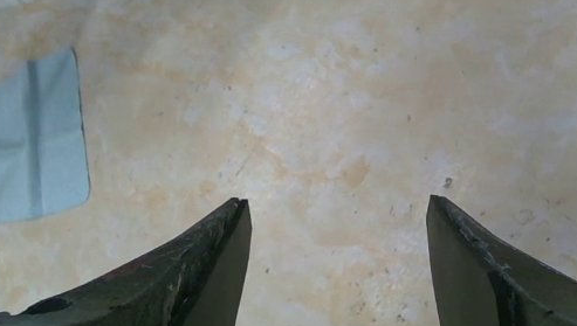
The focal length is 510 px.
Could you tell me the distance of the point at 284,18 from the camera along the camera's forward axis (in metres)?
0.341

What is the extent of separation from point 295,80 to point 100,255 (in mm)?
209

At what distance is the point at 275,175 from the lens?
1.107 feet

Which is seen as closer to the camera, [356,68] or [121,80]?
[356,68]

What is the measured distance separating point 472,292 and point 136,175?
0.337m

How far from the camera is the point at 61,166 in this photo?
1.438ft

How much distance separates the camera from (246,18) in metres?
0.357

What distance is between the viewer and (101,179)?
0.417 metres

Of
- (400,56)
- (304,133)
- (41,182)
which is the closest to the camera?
(400,56)

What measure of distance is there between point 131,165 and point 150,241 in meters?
0.060

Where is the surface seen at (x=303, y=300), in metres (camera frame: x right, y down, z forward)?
(0.010, 0.086, 0.322)

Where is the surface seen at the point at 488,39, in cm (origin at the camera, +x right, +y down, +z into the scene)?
(11.3, -7.0, 27.3)

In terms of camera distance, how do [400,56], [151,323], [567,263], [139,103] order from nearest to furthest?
1. [151,323]
2. [567,263]
3. [400,56]
4. [139,103]

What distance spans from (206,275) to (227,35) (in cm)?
28.4

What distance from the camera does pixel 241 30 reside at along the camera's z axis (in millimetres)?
358

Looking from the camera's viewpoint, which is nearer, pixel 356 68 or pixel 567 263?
pixel 567 263

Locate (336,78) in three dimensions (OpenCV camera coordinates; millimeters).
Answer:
(31, -54, 319)

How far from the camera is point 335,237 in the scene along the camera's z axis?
0.314m

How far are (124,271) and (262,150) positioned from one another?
0.819 feet

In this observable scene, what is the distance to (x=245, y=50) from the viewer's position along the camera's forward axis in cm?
35.6

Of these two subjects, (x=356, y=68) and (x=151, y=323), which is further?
(x=356, y=68)

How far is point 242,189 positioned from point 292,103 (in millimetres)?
68

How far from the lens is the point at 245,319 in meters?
0.343
